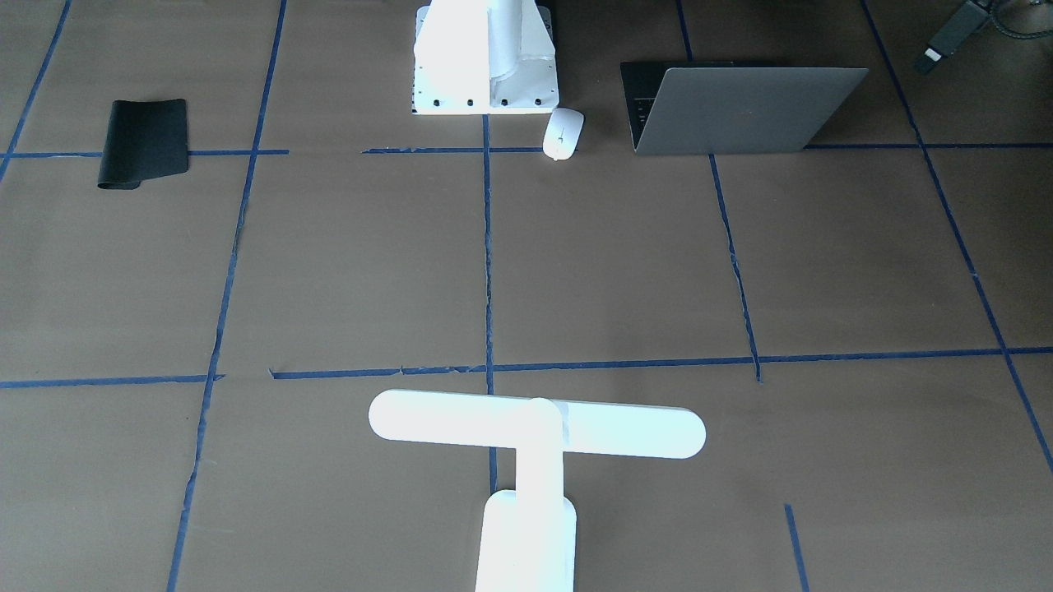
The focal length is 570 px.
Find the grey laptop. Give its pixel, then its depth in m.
(680, 107), 0.877 m
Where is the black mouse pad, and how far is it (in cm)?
(144, 140), 97.5 cm
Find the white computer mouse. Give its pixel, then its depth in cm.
(563, 131), 99.2 cm
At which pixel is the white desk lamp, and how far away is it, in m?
(529, 534), 0.423 m
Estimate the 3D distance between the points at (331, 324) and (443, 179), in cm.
30.7
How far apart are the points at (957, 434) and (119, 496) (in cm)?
116.1
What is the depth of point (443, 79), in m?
1.039
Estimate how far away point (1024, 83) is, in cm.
112.7
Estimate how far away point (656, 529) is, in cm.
75.4
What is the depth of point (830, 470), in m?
0.796
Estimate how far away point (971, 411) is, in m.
0.843
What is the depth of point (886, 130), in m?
1.062
